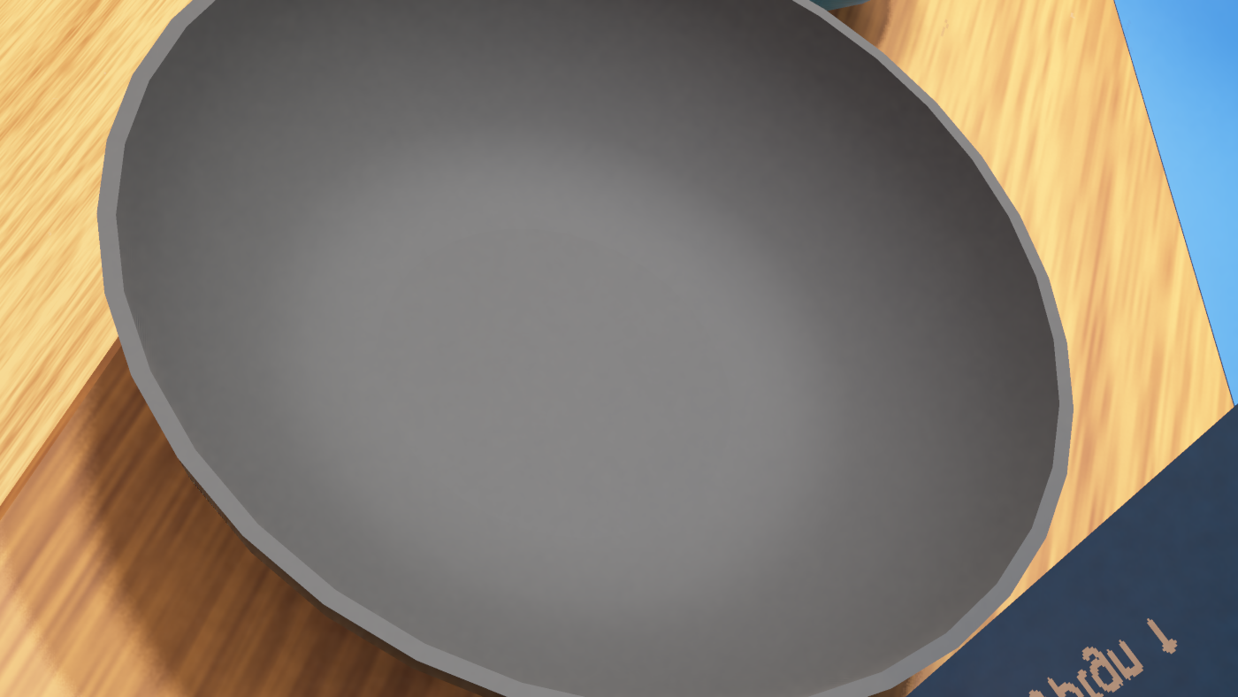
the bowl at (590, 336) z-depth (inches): 13.2
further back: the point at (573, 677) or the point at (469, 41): point at (469, 41)
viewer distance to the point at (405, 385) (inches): 12.4
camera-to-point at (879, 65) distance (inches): 13.7
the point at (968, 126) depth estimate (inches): 16.4
